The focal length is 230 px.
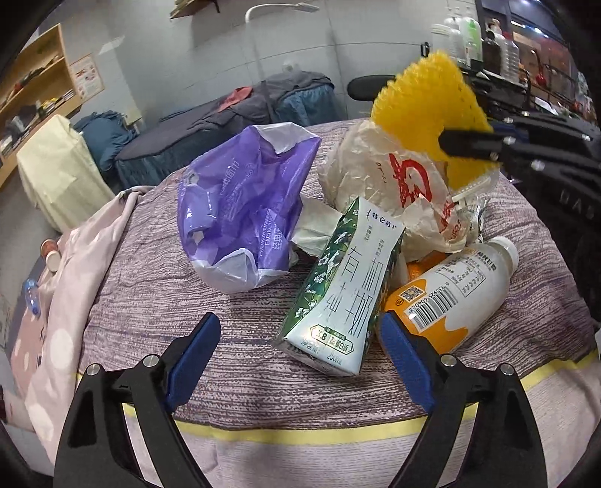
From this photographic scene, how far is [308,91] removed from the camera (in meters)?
0.74

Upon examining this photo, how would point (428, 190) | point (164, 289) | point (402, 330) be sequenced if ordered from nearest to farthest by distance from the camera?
point (402, 330)
point (428, 190)
point (164, 289)

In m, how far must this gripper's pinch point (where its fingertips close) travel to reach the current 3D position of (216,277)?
0.07

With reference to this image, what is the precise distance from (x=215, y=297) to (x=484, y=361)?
0.24m

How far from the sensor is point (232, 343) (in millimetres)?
168

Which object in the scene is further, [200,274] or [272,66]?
[272,66]

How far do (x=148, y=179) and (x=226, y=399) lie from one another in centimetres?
150.7

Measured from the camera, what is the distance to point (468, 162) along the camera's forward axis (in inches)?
4.41

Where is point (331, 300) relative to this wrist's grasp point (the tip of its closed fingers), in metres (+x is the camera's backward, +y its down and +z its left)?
(0.010, -0.009, -0.016)

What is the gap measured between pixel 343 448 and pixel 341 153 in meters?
0.24

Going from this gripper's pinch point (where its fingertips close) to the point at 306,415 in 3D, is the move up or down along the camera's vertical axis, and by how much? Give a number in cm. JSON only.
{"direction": "down", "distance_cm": 6.8}

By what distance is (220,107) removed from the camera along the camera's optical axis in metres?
0.70

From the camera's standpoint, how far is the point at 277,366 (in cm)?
14.5

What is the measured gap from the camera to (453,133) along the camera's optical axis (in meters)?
0.10

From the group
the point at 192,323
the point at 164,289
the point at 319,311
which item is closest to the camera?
the point at 319,311

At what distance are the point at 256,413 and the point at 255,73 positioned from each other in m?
1.59

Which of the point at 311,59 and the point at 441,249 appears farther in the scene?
the point at 311,59

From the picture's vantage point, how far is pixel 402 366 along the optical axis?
81mm

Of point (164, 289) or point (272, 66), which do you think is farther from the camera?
point (272, 66)

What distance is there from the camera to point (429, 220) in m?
0.15

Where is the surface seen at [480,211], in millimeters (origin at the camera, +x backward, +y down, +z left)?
(-171, -39, -173)

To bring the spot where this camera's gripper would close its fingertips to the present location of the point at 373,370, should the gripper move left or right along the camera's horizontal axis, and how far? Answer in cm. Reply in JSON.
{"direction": "right", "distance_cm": 4.8}

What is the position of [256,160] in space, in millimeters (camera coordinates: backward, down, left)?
(-195, -83, 41)

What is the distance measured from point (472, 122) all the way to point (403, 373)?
13.7cm

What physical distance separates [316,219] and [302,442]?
0.557 feet

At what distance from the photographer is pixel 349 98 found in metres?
1.03

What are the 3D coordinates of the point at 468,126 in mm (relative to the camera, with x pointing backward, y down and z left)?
(-92, -73, -97)
